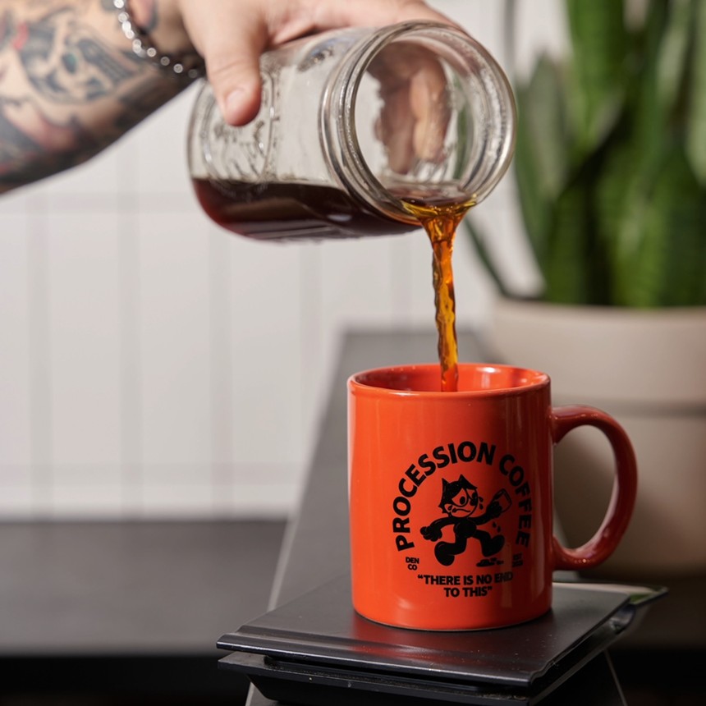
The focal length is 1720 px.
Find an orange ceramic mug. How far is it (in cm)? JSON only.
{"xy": [464, 497], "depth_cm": 63.9}
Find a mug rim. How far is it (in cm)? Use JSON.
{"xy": [414, 369], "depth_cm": 71.0}
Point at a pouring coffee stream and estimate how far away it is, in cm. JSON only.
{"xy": [443, 277], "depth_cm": 69.6}
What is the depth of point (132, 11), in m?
0.926
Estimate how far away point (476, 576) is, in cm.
64.4
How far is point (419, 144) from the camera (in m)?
0.822
